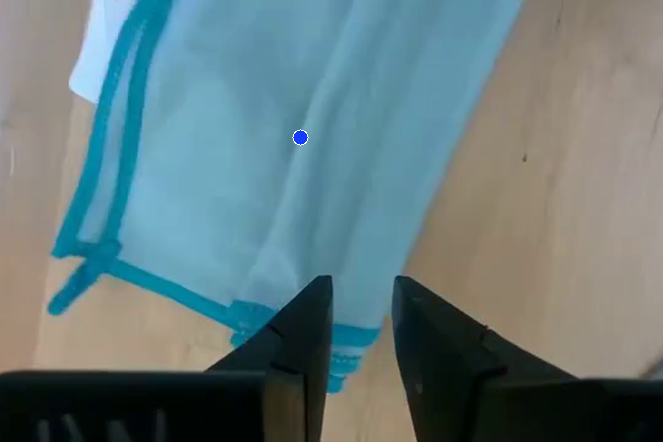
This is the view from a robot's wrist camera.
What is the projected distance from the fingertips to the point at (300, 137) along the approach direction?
5.6 centimeters.
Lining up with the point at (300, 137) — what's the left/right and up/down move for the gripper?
Left 2.1 centimeters; up 3.5 centimeters.
